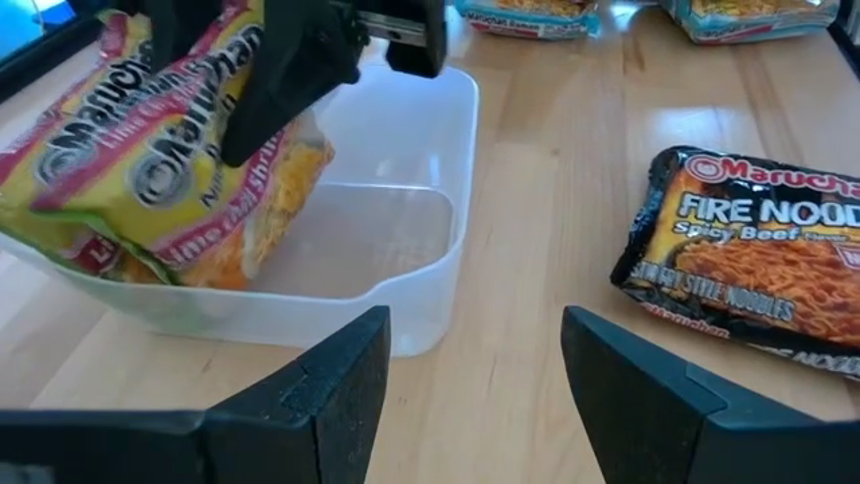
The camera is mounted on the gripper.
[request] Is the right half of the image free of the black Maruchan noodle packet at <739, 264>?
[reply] no
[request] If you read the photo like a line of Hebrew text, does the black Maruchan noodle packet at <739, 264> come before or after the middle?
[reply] before
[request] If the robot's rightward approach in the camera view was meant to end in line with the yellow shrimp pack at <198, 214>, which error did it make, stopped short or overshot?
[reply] overshot
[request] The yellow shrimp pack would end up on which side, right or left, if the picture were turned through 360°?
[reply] left
